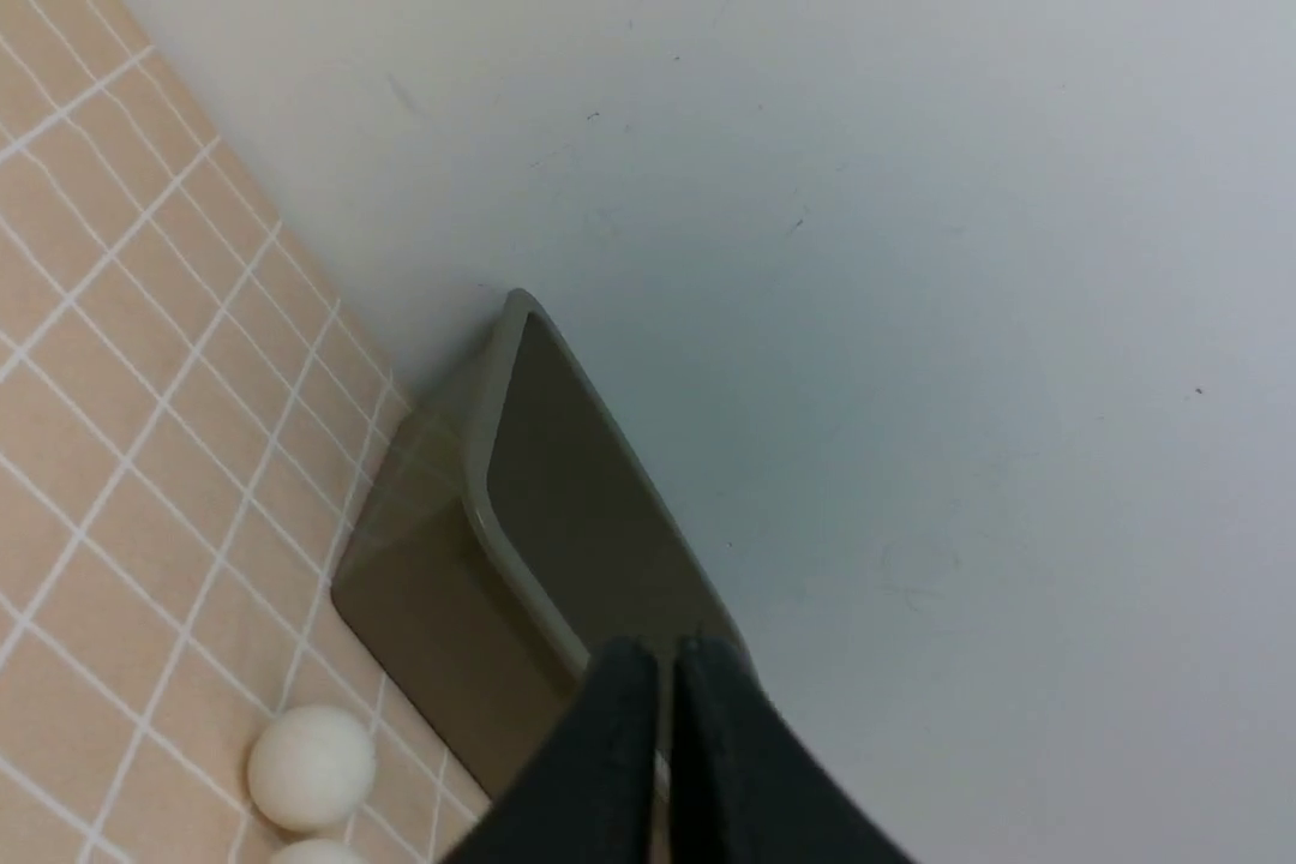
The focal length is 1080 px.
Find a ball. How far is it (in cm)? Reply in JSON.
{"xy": [310, 767], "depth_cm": 34.4}
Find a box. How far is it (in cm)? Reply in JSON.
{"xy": [438, 564], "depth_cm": 42.2}
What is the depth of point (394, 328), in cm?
59.9
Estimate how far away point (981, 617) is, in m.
0.714
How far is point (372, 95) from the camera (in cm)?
53.6
